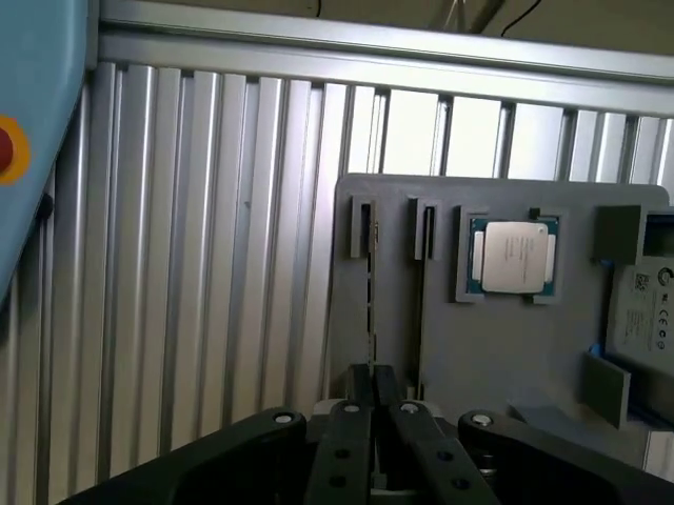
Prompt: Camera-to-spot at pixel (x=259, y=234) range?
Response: 261 millimeters

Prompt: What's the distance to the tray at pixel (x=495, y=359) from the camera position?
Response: 262 millimeters

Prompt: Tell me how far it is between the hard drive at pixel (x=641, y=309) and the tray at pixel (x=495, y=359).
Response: 85 millimeters

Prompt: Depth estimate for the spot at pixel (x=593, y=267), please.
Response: 258 millimeters

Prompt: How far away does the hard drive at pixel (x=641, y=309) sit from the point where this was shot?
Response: 229 millimeters

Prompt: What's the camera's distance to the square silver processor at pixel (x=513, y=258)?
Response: 244 millimeters

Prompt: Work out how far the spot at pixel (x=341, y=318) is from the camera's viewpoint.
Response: 262 millimeters

